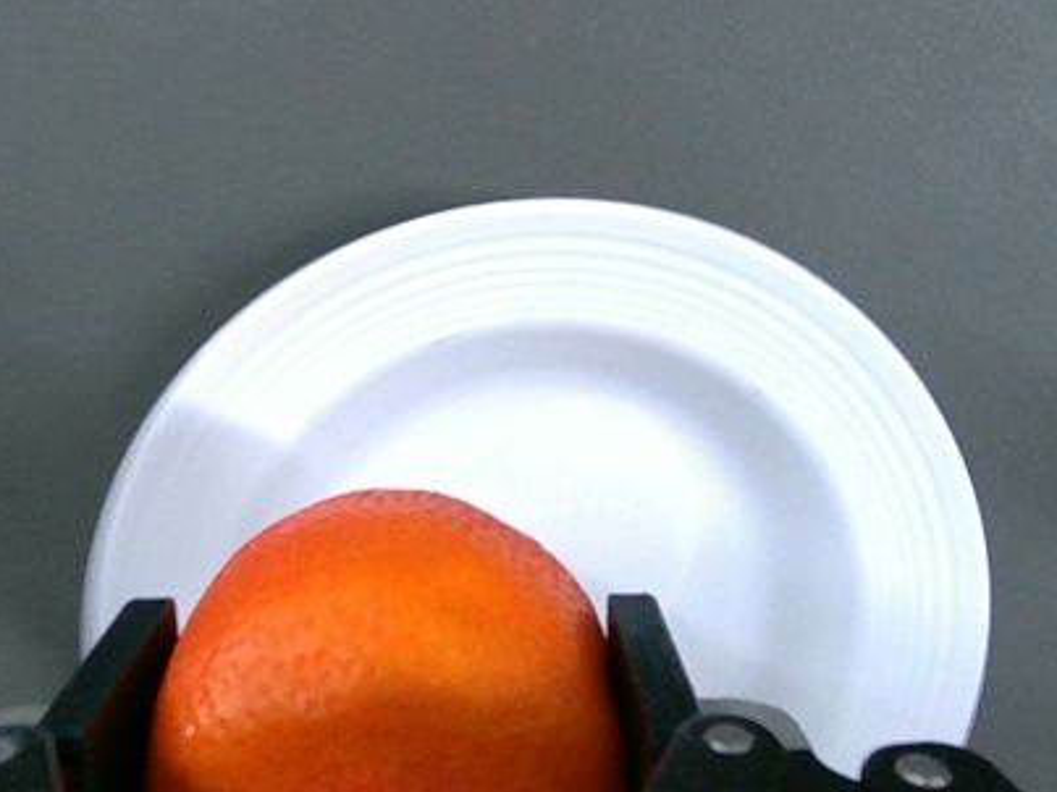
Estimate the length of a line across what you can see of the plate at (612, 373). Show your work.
Physical size ≈ 20.2 cm
Edges: (166, 391), (980, 529)
Size in the image = √((980 − 166)² + (529 − 391)²) = 826 px
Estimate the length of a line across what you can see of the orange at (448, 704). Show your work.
Physical size ≈ 5.9 cm
Edges: (158, 704), (612, 704)
Size in the image = 612 − 158 = 454 px
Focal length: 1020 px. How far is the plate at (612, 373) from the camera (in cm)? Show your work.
Depth = focal length × physical size ÷ size in the image = 1020 × 20.2 ÷ 826 = 24.9 cm
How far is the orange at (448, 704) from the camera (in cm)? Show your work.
Depth = focal length × physical size ÷ size in the image = 1020 × 5.9 ÷ 454 = 13.3 cm
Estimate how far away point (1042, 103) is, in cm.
26.7
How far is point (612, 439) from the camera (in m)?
0.26
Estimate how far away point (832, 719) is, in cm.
26.1
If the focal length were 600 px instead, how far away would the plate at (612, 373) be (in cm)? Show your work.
Depth = focal length × physical size ÷ size in the image = 600 × 20.2 ÷ 826 = 14.7 cm
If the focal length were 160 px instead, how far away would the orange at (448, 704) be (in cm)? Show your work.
Depth = focal length × physical size ÷ size in the image = 160 × 5.9 ÷ 454 = 2.1 cm
